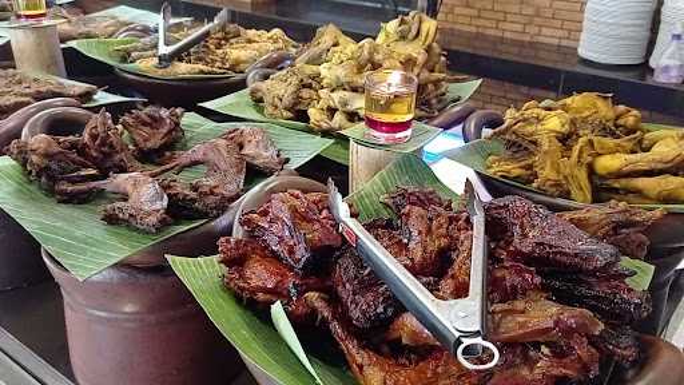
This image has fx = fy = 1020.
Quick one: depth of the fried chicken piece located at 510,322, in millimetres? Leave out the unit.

959

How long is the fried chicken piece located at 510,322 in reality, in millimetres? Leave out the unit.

196

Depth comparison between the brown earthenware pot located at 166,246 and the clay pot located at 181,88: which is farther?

clay pot

